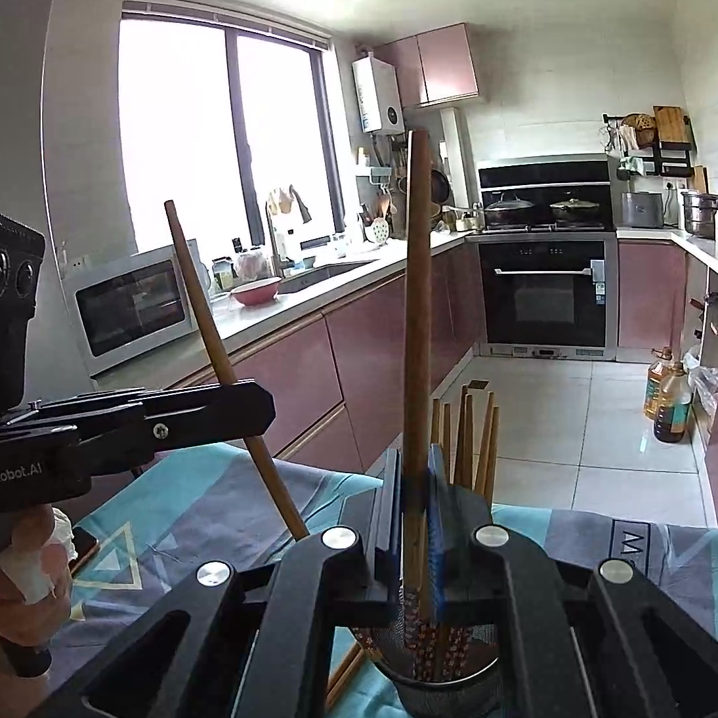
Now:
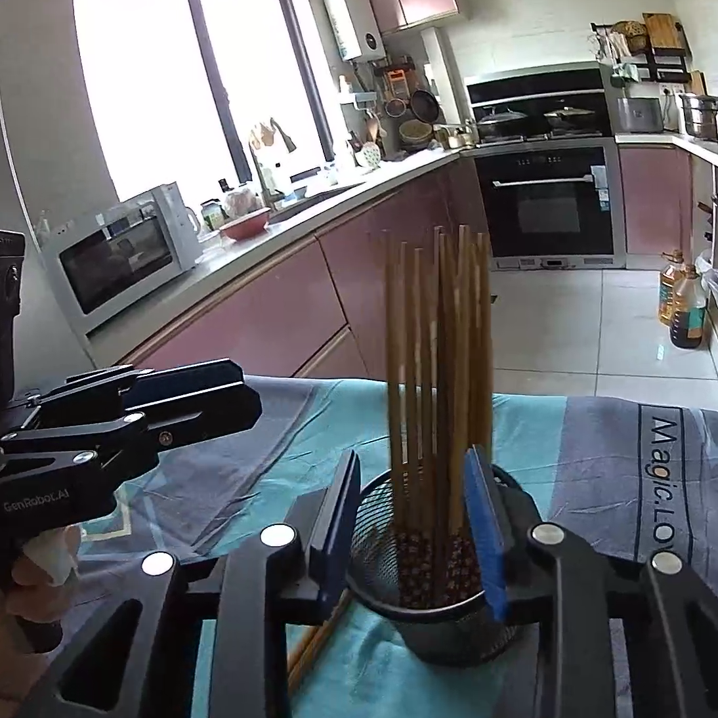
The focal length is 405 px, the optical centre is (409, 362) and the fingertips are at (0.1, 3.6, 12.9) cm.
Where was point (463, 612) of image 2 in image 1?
[459, 687]
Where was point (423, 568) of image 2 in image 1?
[427, 650]
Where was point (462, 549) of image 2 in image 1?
[462, 638]
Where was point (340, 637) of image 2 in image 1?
[348, 699]
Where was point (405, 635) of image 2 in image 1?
[403, 700]
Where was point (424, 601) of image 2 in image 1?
[426, 675]
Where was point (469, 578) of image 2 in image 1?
[464, 660]
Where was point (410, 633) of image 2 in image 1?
[408, 697]
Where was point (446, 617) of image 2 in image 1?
[443, 689]
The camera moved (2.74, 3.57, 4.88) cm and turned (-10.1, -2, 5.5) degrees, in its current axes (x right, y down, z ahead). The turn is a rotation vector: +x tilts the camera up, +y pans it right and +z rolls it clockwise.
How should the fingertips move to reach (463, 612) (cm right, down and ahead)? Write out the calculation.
In image 1: (459, 687)
Lens distortion: too large to triangulate
Depth ~ 12.5 cm
Right of the camera ~ 1.9 cm
Down from the camera ~ 9.0 cm
Offset = (right, down, depth) - fingertips = (1.9, 9.0, 12.5) - (0.1, 3.6, 12.9) = (1.8, 5.4, -0.4) cm
Between the fingers? no
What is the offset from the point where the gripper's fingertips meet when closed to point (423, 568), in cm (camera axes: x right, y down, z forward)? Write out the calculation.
In image 1: (427, 650)
Lens distortion: too large to triangulate
Depth ~ 18.0 cm
Right of the camera ~ 0.7 cm
Down from the camera ~ 10.1 cm
Offset = (right, down, depth) - fingertips = (0.7, 10.1, 18.0) - (0.1, 3.6, 12.9) = (0.6, 6.5, 5.1) cm
Between the fingers? no
